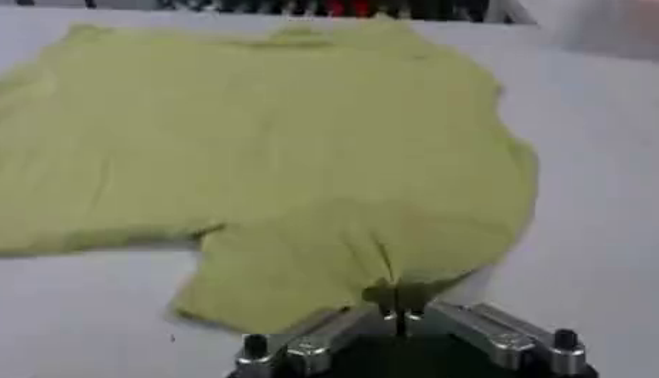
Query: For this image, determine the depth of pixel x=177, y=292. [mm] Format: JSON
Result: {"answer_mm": 279}
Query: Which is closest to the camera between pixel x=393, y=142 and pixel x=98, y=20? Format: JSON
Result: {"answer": "pixel x=393, y=142"}
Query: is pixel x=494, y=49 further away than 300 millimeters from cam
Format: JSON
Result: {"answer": true}
